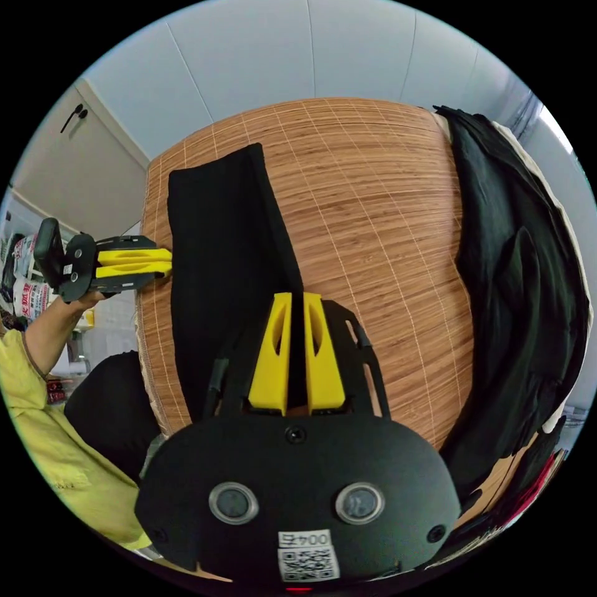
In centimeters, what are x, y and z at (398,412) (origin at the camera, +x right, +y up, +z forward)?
(12.2, -13.8, 16.4)

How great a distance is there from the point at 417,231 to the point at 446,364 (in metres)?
0.182

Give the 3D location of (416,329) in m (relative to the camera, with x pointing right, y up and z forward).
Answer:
(0.141, -0.037, 0.178)

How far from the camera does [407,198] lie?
203mm

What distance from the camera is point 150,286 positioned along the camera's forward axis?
0.681 ft

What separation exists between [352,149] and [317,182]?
10.3 cm

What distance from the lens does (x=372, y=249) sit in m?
0.197

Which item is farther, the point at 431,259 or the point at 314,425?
the point at 431,259

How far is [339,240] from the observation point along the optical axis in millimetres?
201

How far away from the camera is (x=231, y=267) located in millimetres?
192

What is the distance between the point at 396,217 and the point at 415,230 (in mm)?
32

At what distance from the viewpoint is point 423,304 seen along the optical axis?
182 millimetres

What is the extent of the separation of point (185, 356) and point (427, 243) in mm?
347

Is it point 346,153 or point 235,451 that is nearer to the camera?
point 235,451

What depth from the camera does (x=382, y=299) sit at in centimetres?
18.7

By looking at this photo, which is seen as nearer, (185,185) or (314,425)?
(314,425)

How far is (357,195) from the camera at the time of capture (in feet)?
0.683

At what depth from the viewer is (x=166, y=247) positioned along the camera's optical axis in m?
0.213

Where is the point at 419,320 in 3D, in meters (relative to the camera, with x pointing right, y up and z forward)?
(0.146, -0.026, 0.180)

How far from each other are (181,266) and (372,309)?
0.245 meters

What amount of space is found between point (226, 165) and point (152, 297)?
0.772 feet
